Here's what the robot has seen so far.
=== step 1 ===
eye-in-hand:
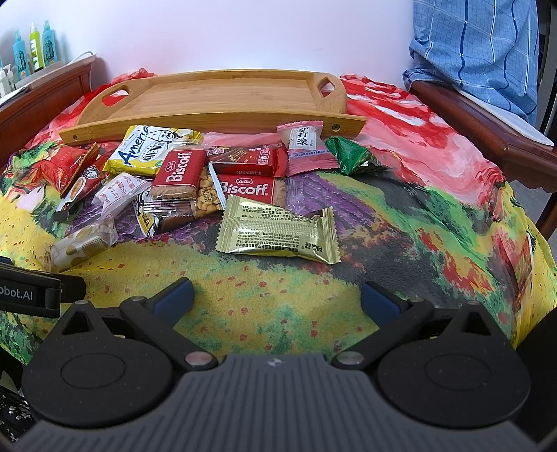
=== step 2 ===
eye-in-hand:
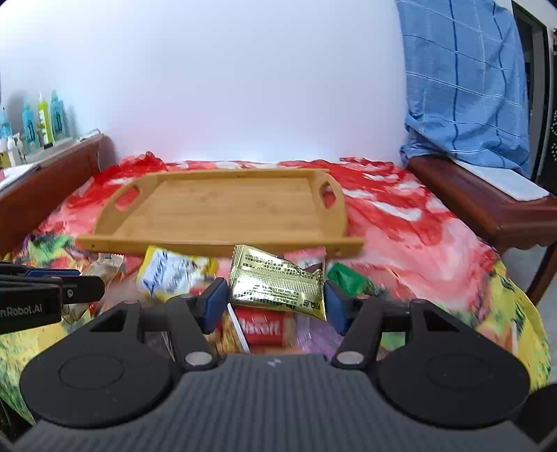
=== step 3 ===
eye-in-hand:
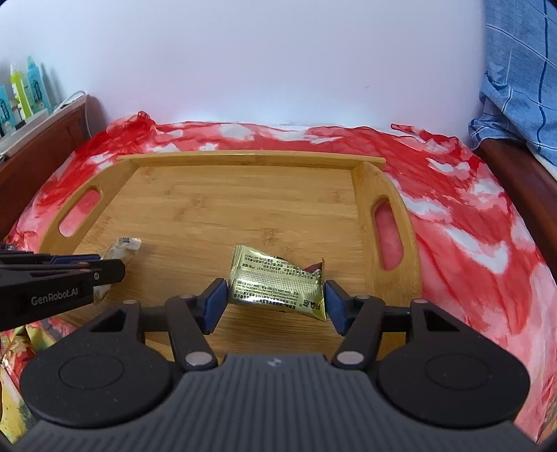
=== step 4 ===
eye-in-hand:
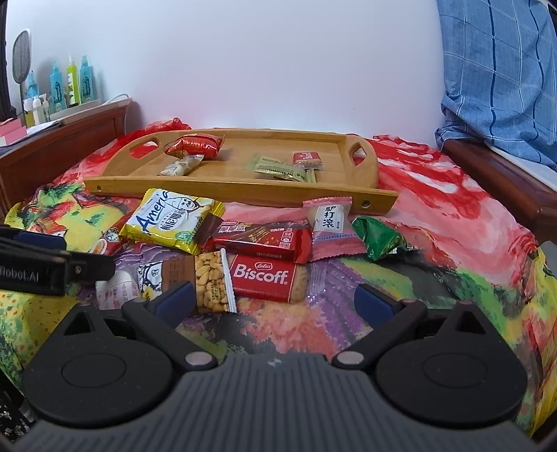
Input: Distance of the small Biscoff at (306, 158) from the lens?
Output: roughly 0.330 m
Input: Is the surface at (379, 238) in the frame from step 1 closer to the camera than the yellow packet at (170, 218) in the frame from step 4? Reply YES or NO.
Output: YES
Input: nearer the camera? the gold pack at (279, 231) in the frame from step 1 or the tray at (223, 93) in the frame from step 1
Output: the gold pack
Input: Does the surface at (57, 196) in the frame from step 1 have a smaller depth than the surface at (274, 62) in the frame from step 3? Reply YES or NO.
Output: YES
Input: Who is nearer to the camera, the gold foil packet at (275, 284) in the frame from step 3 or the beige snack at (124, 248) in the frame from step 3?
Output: the gold foil packet
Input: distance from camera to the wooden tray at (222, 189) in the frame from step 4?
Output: roughly 0.254 m
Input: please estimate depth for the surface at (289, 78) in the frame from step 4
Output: roughly 0.622 m
